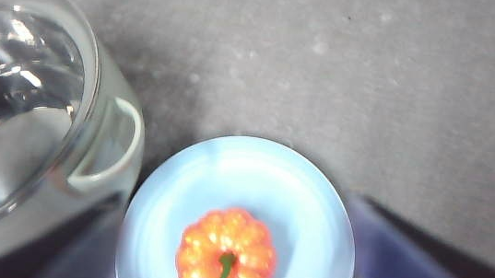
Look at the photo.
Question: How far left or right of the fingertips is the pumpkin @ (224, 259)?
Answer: left 1.0cm

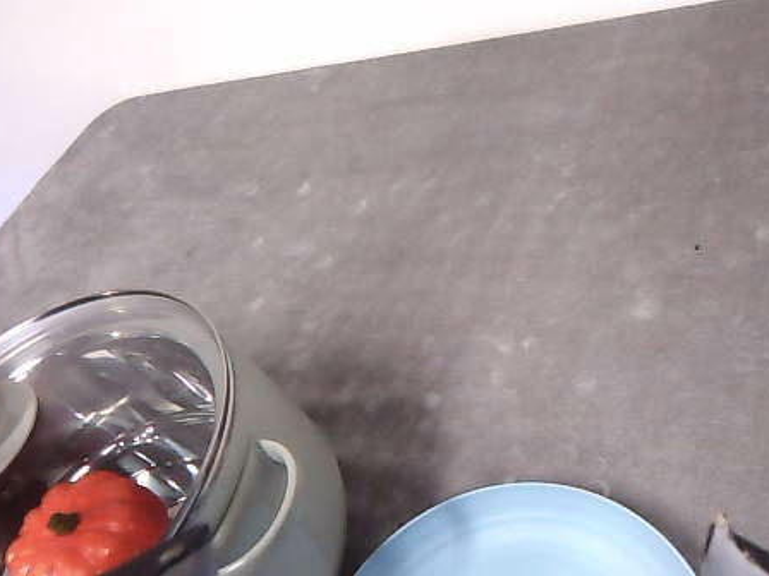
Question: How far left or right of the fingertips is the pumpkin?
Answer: left 18.5cm

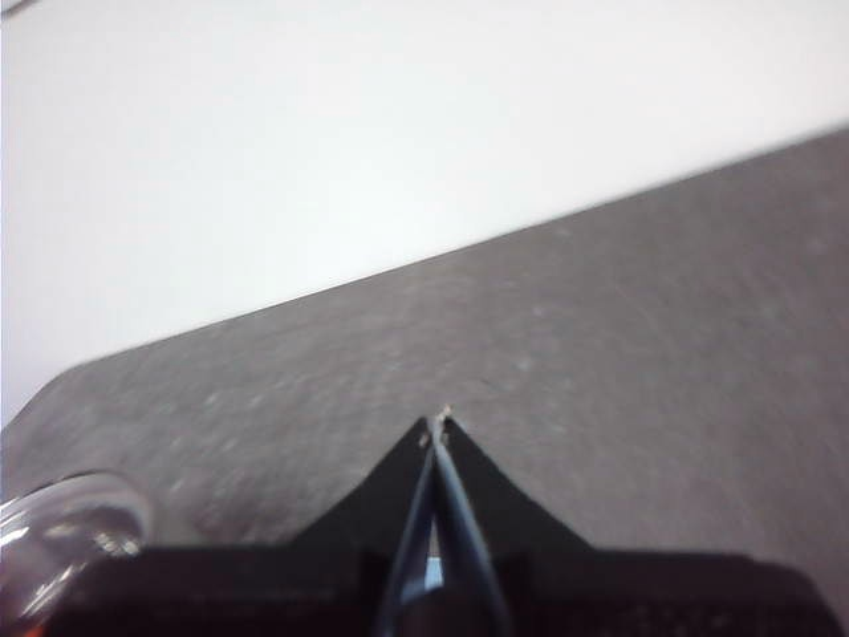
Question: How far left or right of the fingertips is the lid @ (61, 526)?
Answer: left 27.4cm

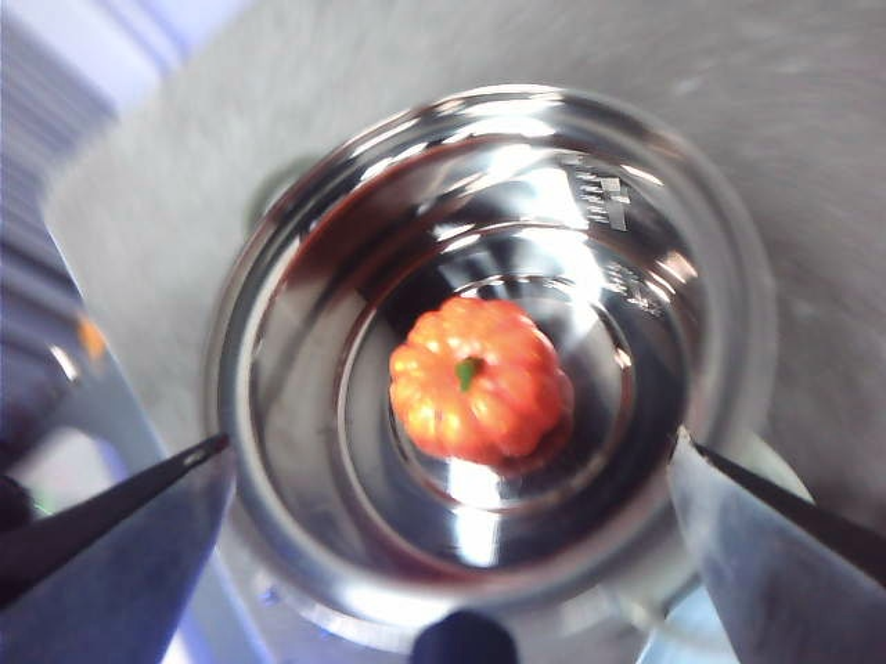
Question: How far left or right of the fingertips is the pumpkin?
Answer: right 1.2cm

